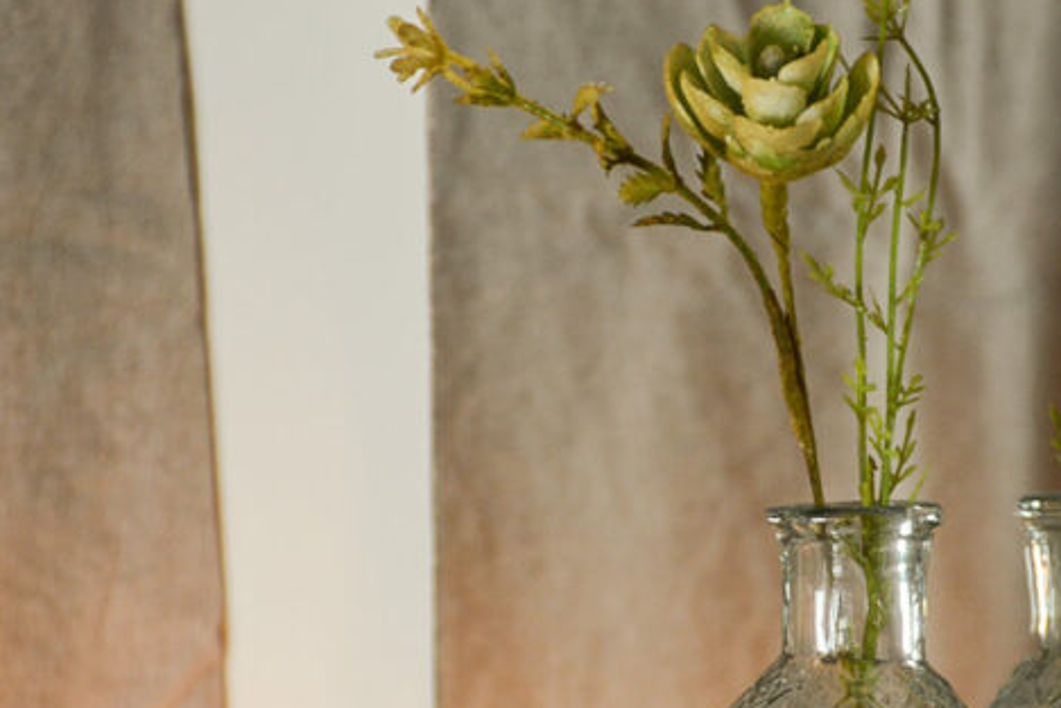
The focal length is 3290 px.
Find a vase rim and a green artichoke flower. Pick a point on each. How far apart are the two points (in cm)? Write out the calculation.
Vase rim: pixel (856, 512), depth ≈ 107.5 cm
Green artichoke flower: pixel (772, 96), depth ≈ 109.7 cm
Offset across the image ≈ 14.1 cm
Depth offset = 109.7 - 107.5 = 2.2 cm
Straight-line distance = √(offset across the image² + depth offset²) = √(14.1² + 2.2²) = 14.3 cm
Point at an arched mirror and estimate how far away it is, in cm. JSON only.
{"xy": [666, 315], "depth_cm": 116.0}
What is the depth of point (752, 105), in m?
1.100
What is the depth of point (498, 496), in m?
1.185
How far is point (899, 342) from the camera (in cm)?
112.0
